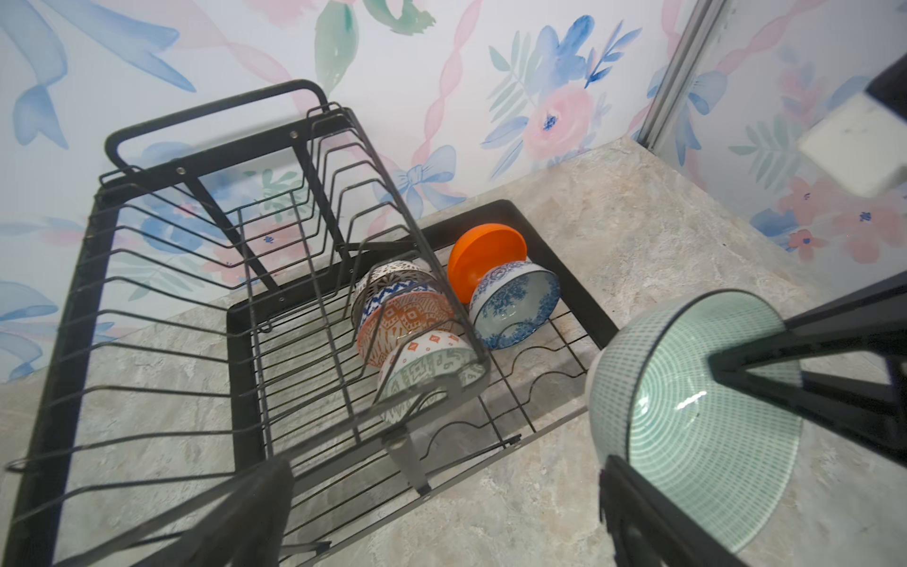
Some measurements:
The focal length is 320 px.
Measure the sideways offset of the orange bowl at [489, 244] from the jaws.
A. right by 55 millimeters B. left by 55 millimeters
A.
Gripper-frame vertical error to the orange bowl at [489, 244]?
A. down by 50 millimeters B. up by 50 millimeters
A.
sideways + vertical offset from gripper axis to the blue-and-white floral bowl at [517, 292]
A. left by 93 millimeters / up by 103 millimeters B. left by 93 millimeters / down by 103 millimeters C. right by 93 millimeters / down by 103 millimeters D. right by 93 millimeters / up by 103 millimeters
C.
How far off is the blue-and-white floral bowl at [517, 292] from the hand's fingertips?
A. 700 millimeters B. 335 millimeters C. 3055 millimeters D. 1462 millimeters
B.
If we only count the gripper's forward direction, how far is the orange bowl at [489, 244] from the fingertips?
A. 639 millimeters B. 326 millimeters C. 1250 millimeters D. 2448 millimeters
B.
